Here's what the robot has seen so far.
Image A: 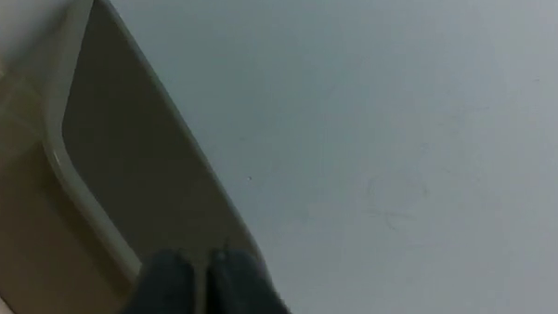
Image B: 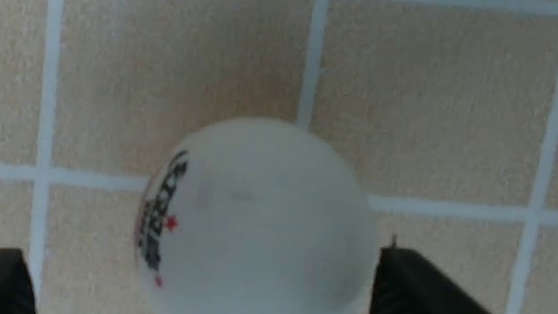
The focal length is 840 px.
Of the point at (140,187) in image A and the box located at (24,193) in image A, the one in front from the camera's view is the box located at (24,193) in image A.
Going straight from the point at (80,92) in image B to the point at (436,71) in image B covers 7 cm.
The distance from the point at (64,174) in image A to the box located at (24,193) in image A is 4 cm.
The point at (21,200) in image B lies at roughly 15 cm from the camera.
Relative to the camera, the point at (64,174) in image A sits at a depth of 39 cm.
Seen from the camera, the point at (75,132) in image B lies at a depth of 15 cm.
